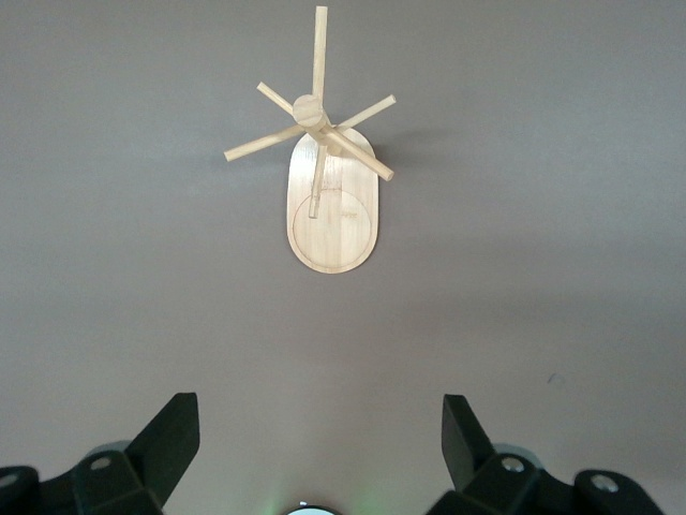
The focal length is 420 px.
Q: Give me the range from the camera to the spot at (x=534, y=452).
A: That's 68.6 centimetres.
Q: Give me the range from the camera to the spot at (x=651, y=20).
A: That's 57.2 centimetres.
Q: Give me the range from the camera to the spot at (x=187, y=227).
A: That's 64.7 centimetres.
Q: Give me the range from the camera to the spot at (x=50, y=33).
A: That's 60.6 centimetres.
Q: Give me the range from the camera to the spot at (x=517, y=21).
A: That's 57.9 centimetres.
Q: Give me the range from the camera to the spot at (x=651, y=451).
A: That's 67.6 centimetres.
